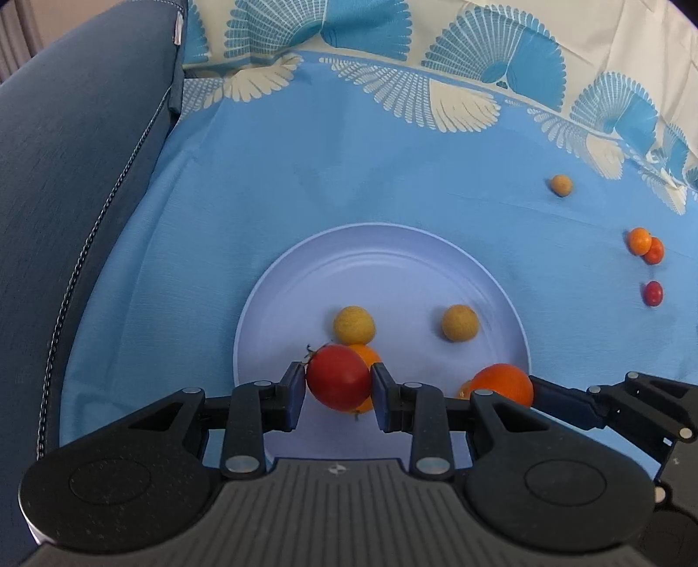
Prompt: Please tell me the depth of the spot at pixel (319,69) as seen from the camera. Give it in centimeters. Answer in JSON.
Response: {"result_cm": 34.3}

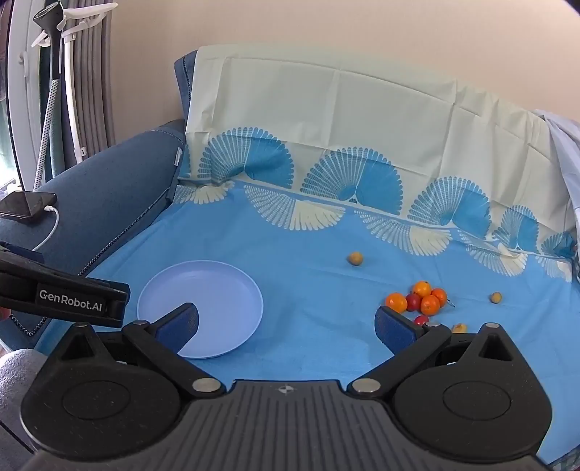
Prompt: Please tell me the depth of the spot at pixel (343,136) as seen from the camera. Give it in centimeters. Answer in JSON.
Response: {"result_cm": 62.6}

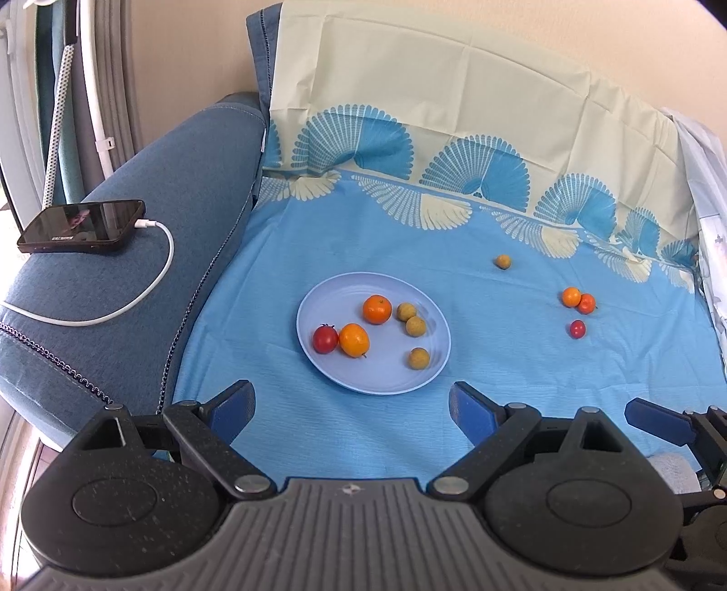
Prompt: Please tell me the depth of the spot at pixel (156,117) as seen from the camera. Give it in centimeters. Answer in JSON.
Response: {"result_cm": 76.0}

